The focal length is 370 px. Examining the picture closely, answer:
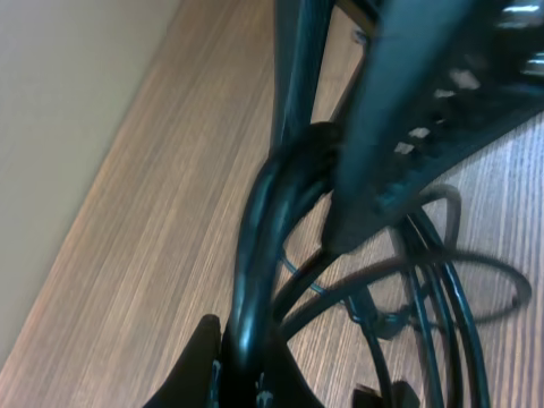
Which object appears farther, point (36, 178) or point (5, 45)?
point (36, 178)

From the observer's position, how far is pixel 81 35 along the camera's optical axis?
1.609 ft

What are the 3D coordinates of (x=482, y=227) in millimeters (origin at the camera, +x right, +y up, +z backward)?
(170, -19, -314)

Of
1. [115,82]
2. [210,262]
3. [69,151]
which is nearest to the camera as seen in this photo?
[210,262]

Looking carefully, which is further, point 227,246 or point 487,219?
point 227,246

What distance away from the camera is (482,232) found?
1.023 ft

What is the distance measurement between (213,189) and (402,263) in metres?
0.222

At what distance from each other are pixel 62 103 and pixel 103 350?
328 millimetres

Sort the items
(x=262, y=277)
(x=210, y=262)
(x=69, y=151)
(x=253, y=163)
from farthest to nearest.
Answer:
(x=69, y=151) → (x=253, y=163) → (x=210, y=262) → (x=262, y=277)

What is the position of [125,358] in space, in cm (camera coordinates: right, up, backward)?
(-15.7, -16.6, -37.8)

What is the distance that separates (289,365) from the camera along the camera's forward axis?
68mm

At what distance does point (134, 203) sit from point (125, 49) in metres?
0.263

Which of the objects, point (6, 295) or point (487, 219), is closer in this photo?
point (487, 219)

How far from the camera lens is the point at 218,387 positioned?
7.5 cm

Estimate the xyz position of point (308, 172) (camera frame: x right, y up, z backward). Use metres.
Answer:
(0.009, 0.007, -0.089)

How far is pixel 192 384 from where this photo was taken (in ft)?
0.195

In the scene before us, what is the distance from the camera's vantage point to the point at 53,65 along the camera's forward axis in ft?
1.509

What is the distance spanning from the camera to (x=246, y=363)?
0.076 metres

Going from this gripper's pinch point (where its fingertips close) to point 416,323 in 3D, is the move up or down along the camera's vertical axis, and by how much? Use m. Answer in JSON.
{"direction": "down", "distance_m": 0.062}

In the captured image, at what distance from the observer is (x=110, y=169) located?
20.65 inches

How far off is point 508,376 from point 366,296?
0.356 feet

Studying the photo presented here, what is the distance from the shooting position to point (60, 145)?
48.0cm

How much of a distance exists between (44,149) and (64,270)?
0.538 ft

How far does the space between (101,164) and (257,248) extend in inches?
20.90

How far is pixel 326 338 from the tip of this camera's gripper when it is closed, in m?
0.244

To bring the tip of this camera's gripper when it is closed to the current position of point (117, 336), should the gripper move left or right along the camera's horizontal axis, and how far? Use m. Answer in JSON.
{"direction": "left", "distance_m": 0.163}

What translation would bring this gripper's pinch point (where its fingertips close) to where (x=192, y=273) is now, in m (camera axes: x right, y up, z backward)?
(-0.078, -0.042, -0.300)
